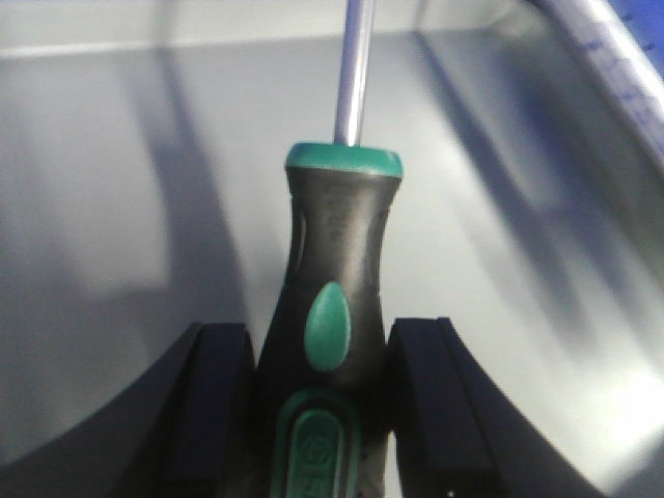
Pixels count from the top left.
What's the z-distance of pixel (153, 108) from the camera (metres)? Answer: Approximately 0.191 metres
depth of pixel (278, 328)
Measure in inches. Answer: Approximately 4.1 inches
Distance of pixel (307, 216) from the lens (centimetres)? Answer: Approximately 10.1 centimetres
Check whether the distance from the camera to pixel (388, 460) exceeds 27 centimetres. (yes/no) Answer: No
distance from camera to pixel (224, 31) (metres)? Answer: Approximately 0.214 metres
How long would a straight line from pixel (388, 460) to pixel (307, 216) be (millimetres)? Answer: Approximately 80 millimetres
